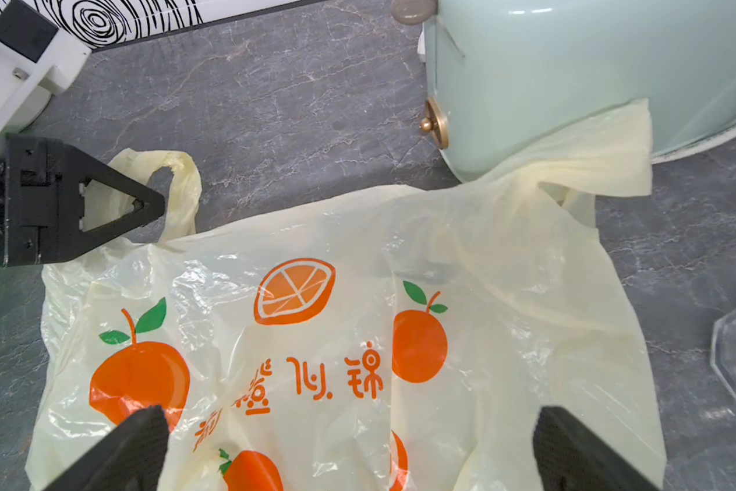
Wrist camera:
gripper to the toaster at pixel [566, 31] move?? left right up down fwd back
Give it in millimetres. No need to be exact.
right: 97 mm, up: 74 mm, forward: 131 mm
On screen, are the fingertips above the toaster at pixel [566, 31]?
no
